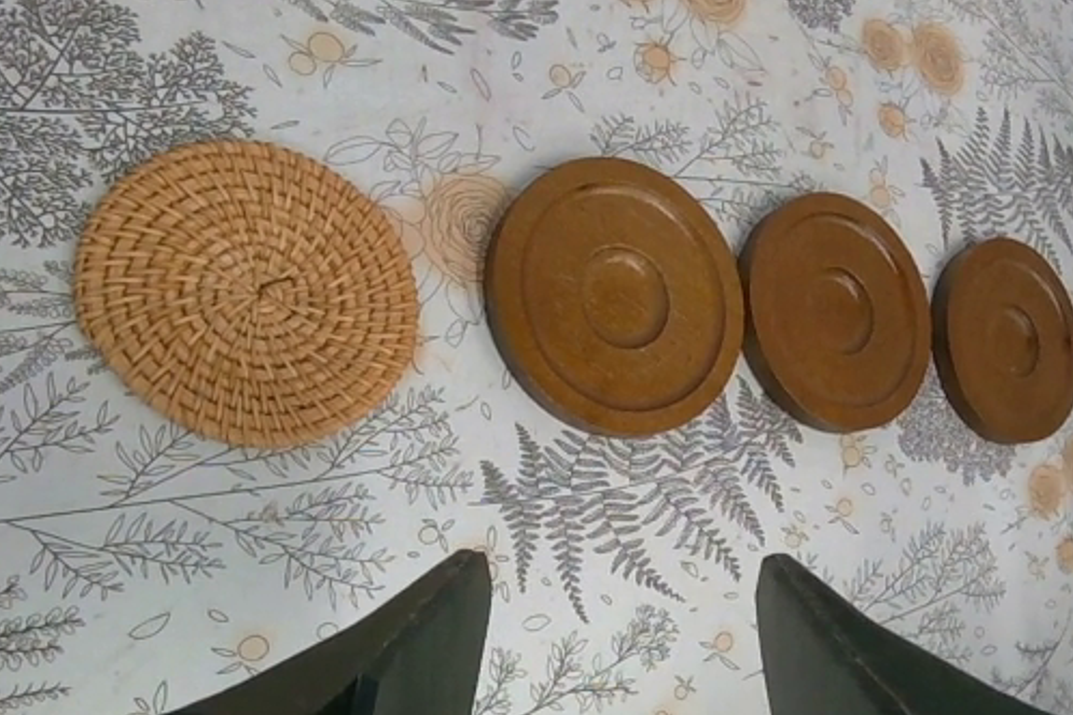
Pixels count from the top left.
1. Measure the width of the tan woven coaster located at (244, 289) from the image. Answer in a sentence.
The breadth of the tan woven coaster located at (244, 289) is about 9.7 cm.
